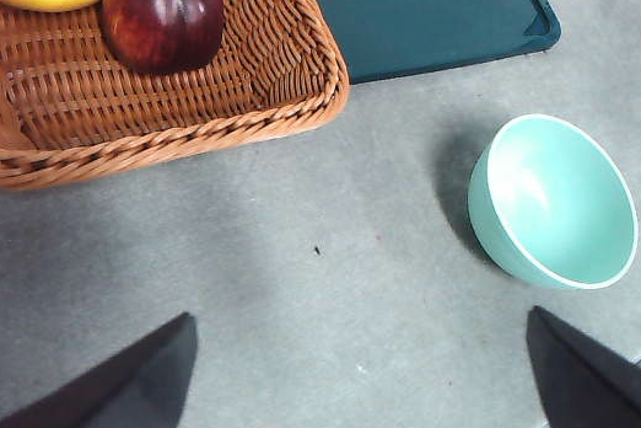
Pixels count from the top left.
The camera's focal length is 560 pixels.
Find the gripper displacement, left-right and up-down in the camera view, that aligns it with the basket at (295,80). Report lengths in centimetres. Left by 4.1 centimeters, up by 1.7 centimeters.
depth from camera for the basket
Report lengths in centimetres. 32.6 centimeters.
Say the depth of the plum. Report lengths in centimetres. 27.6 centimeters.
Aligning with the plum. Lateral correction? Vertical correction, in centimetres? Left by 10.1 centimeters, up by 5.7 centimeters.
